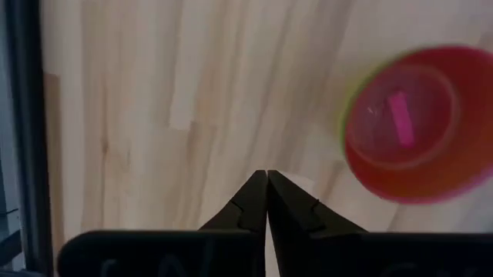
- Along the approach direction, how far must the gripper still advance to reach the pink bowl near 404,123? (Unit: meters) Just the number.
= 0.124
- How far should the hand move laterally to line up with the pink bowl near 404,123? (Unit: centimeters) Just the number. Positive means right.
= +13.4
